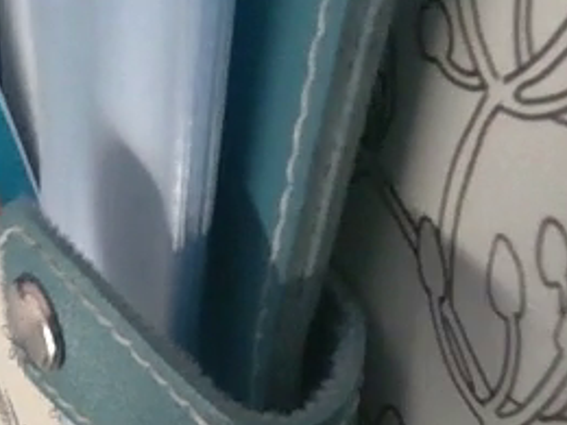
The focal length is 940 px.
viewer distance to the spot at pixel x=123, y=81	7.7 centimetres.
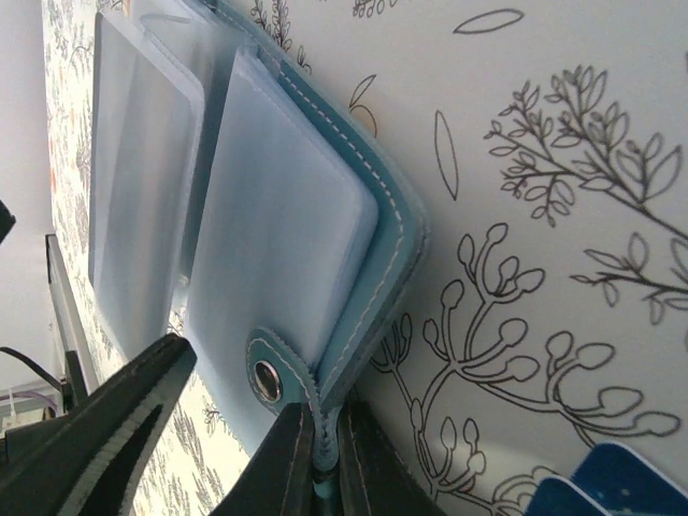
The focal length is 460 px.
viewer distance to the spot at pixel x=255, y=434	11.7 centimetres.
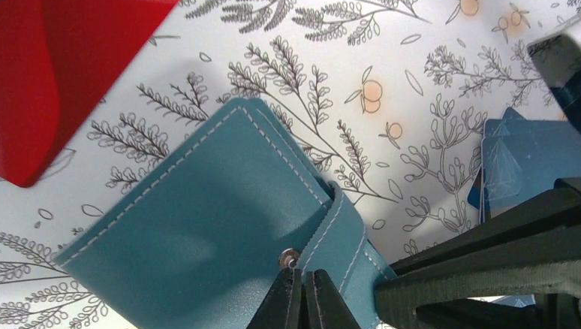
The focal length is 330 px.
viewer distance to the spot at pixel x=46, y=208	10.5 centimetres.
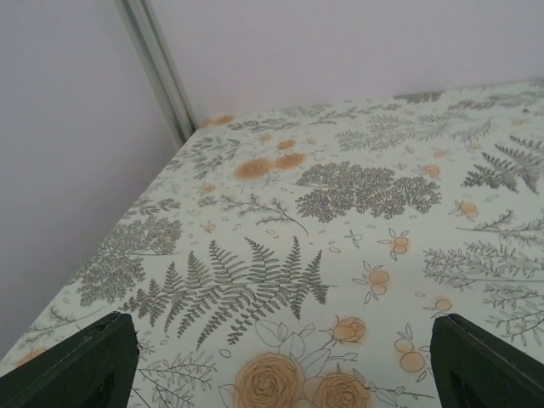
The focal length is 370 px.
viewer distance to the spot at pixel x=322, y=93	48.3 centimetres.
